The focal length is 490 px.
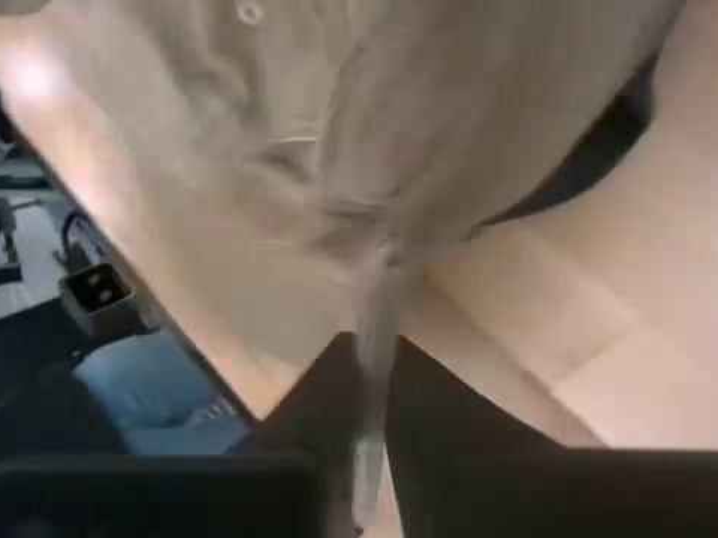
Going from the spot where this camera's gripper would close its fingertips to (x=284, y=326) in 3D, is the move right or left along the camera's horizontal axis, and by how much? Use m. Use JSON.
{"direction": "left", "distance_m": 0.047}

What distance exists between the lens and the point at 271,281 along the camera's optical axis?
0.921ft

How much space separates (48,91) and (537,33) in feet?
1.330

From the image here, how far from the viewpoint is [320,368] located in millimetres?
84

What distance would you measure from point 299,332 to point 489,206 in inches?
6.08

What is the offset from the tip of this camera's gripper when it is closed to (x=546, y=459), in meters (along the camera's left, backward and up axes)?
(-0.016, 0.062, 0.001)

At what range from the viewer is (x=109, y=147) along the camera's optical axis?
0.346m

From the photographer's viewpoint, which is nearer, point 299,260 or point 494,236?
point 494,236

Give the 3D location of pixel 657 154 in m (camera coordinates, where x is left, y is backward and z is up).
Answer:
(-0.086, -0.146, 0.033)

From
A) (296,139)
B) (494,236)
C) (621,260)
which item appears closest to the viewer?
(621,260)

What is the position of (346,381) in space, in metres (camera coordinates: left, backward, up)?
(0.002, -0.080, -0.019)

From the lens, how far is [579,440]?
19.6cm

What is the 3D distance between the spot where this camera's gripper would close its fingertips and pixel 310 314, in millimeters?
162

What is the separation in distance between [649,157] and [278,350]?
8.73 inches

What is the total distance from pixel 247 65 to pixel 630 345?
19.5cm

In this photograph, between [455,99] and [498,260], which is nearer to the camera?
[455,99]

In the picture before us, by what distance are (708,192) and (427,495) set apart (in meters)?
0.125

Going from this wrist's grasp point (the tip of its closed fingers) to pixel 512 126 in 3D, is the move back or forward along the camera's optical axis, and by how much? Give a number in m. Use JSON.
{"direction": "forward", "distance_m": 0.032}

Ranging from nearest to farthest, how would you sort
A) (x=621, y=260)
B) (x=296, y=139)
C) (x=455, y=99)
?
(x=455, y=99)
(x=621, y=260)
(x=296, y=139)

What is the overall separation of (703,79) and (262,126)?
0.169 meters

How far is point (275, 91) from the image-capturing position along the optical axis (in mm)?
217

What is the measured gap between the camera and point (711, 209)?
14.3 cm

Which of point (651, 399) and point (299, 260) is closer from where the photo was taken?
point (651, 399)

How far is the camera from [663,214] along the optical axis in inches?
5.94

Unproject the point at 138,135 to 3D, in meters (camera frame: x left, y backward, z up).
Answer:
(0.149, -0.316, 0.090)

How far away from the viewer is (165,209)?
0.330 meters

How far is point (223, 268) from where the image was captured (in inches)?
12.23
